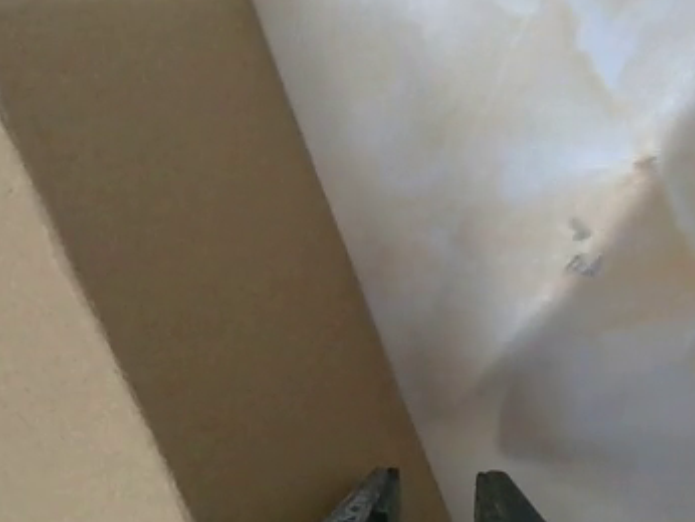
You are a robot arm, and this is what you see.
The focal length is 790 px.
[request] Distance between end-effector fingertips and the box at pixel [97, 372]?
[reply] 6.4 cm.
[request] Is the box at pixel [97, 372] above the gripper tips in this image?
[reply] Yes.
